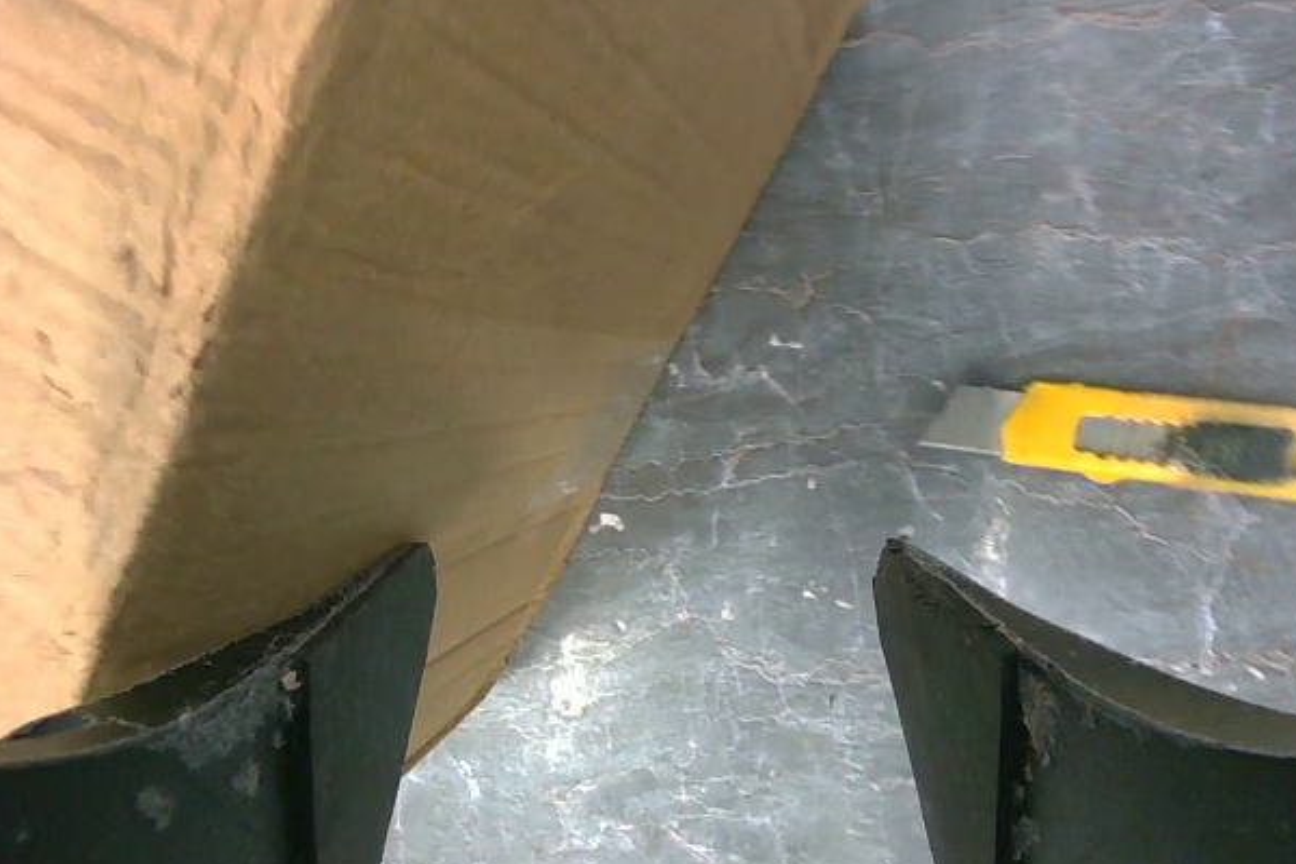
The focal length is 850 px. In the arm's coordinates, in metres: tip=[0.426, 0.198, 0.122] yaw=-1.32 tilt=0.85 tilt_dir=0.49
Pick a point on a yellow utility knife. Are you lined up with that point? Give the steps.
Yellow utility knife: at (1104, 435)
Going straight down, the gripper lands at: (748, 501)
Gap right in the image ≈ 0.095 m
Gap up in the image ≈ 0.020 m
Image right, in the arm's axes = (cos(yaw), sin(yaw)) = (cos(-1.32), sin(-1.32)) = (0.248, -0.969)
Image up, in the arm's axes = (-sin(yaw), cos(yaw)) = (0.969, 0.248)
Move = gap right * image right + gap up * image up = 0.095 * (0.248, -0.969) + 0.020 * (0.969, 0.248) = (0.043, -0.087) m
Goal = tip + move = (0.426, 0.198) + (0.043, -0.087) = (0.469, 0.111) m
Distance to move = sqrt(0.043^2 + (-0.087)^2) = 0.097 m
Lined up (within 0.02 m)? 0.097 >= 0.02, so no
